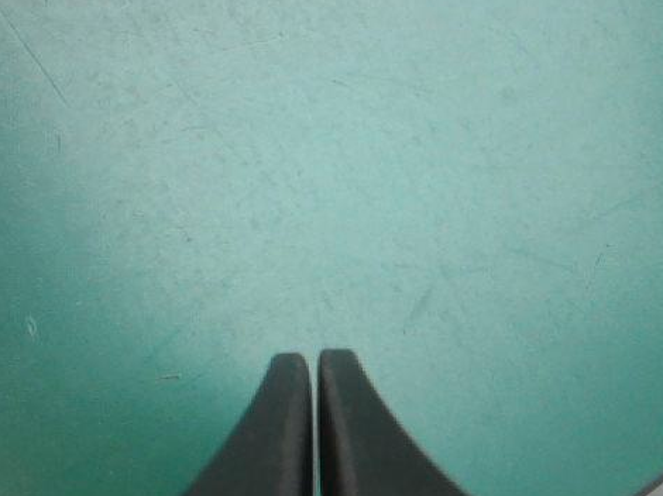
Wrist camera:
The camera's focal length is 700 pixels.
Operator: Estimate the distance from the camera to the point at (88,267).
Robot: Its depth is about 25.6 centimeters.
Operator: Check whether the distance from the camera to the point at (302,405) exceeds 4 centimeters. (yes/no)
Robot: yes
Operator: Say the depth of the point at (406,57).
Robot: Estimated at 29.3 centimeters.
